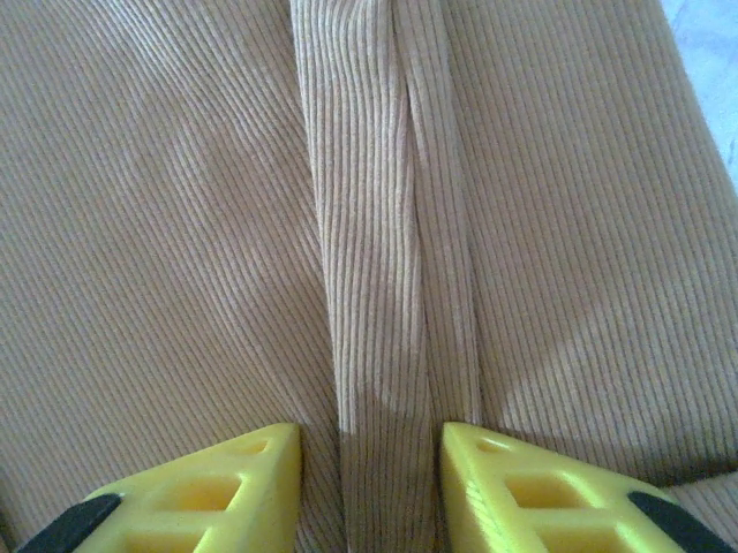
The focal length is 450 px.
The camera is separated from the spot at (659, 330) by 0.09 m.
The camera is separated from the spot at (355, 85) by 0.09 m.
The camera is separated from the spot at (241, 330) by 0.09 m.
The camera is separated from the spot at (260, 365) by 0.09 m.
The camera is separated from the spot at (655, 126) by 0.09 m.
